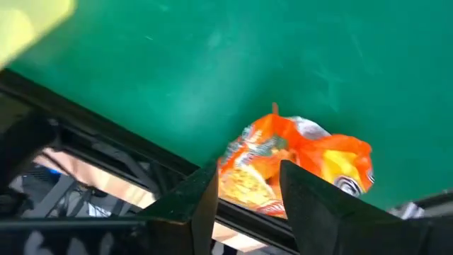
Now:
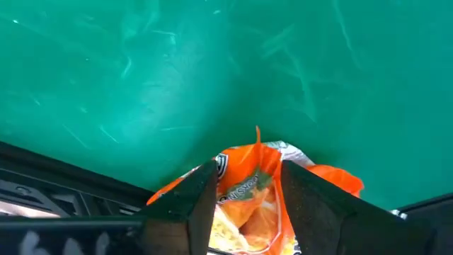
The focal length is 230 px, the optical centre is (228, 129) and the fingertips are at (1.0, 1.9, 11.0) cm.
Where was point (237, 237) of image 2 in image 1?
[265, 188]
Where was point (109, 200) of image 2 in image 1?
[172, 169]
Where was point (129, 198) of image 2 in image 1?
[184, 170]
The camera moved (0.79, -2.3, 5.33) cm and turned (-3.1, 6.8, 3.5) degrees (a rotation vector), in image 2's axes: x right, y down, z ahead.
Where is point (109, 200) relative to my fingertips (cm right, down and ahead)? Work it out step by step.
In image 1: (172, 169)
Lens distortion: small
Corrected for the turn = (172, 169) rotated by (3.1, -6.8, -3.5) degrees = (145, 162)
Shift in y = 162 - 200 = -38 px
Pixels from centre = 162 - 129 = 33 px
Depth = (focal length * move down - pixels from centre * move ahead) / shift = (230 * (-2.3) - 33 * 5.33) / (-38) = (-529 - 175.89) / (-38) = -704.89 / (-38) = 18.5 cm
Right of the camera = (x - centre x) * depth / focal length = (109 - 228) * 18.5 / 230 = -9.6 cm
Down from the camera = (y - centre y) * depth / focal length = (200 - 129) * 18.5 / 230 = 5.7 cm
Offset = (right, down, depth) - fingertips = (-9.6, 5.7, 18.5) - (1.0, 1.9, 11.0) = (-10.6, 3.8, 7.5) cm
Between the fingers? no
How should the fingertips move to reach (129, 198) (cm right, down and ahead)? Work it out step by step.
In image 1: (184, 170)
Lens distortion: small
Corrected for the turn = (184, 170) rotated by (3.1, -6.8, -3.5) degrees = (158, 162)
Shift in y = 162 - 198 = -36 px
Pixels from centre = 162 - 129 = 33 px
Depth = (focal length * move down - pixels from centre * move ahead) / shift = (230 * (-2.3) - 33 * 5.33) / (-36) = (-529 - 175.89) / (-36) = -704.89 / (-36) = 19.6 cm
Right of the camera = (x - centre x) * depth / focal length = (129 - 228) * 19.6 / 230 = -8.4 cm
Down from the camera = (y - centre y) * depth / focal length = (198 - 129) * 19.6 / 230 = 5.9 cm
Offset = (right, down, depth) - fingertips = (-8.4, 5.9, 19.6) - (1.0, 1.9, 11.0) = (-9.4, 4.0, 8.6) cm
Between the fingers? no
